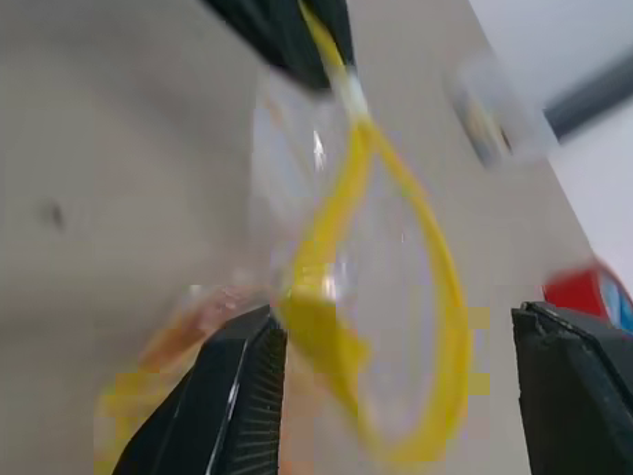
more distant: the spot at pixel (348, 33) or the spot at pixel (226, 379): the spot at pixel (348, 33)
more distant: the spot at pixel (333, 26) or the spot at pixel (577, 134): the spot at pixel (577, 134)
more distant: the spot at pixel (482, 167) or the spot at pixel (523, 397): the spot at pixel (482, 167)
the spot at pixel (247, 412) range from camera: 71 mm
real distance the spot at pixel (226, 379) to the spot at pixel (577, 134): 774 mm
